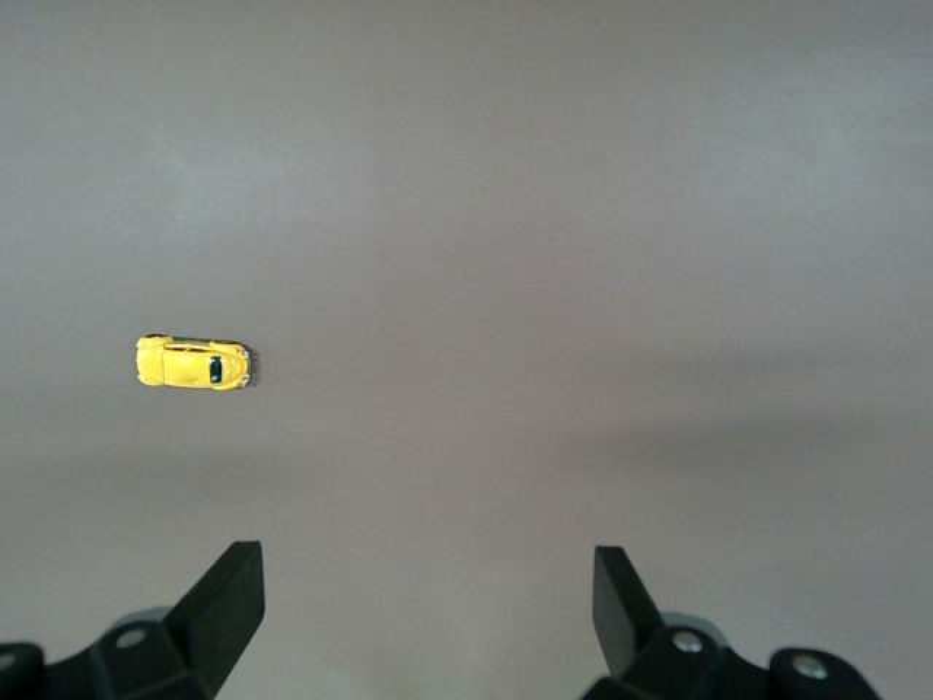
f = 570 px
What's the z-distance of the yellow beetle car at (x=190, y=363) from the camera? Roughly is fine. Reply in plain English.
In this image, the depth of the yellow beetle car at (x=190, y=363) is roughly 52 cm.
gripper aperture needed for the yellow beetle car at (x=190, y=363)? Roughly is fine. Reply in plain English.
The yellow beetle car at (x=190, y=363) measures 5 cm across.
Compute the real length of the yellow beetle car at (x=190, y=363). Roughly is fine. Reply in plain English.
Physically, the yellow beetle car at (x=190, y=363) is about 10 cm in length.
